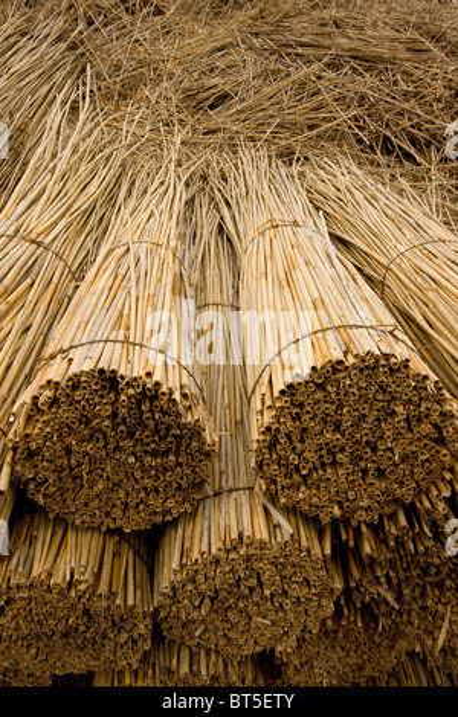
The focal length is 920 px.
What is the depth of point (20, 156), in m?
1.335
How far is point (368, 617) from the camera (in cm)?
106.3
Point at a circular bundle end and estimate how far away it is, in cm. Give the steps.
Pixel: (113, 452)
Opposite edges: (16, 444), (208, 459)
Apparent size = sqrt((208 - 16)^2 + (459 - 444)^2) = 193 px
Physical size: about 20.0 cm
Depth = focal length * physical size / apparent size = 920 * 20.0 / 193 = 95.3 cm
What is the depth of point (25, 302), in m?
1.067
